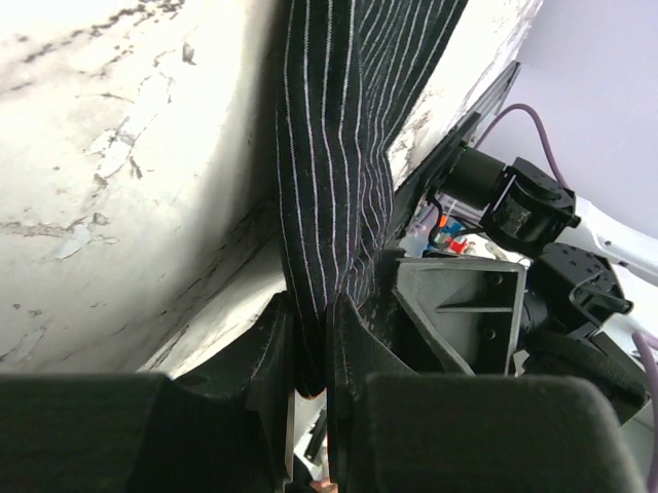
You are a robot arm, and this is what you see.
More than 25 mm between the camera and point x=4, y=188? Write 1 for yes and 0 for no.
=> 1
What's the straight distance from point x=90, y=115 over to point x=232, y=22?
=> around 37 mm
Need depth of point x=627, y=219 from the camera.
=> around 691 mm
